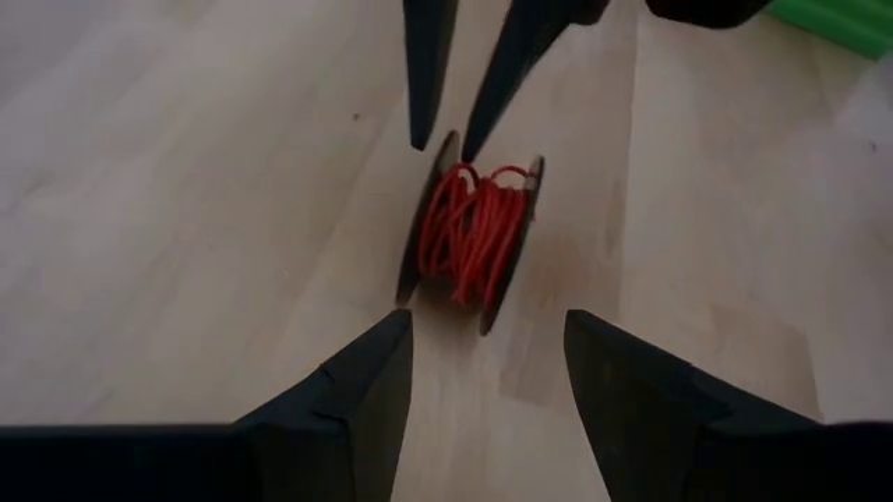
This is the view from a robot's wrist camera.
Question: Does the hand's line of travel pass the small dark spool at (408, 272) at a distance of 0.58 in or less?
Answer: no

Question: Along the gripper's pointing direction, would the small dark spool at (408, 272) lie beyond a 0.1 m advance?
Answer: no

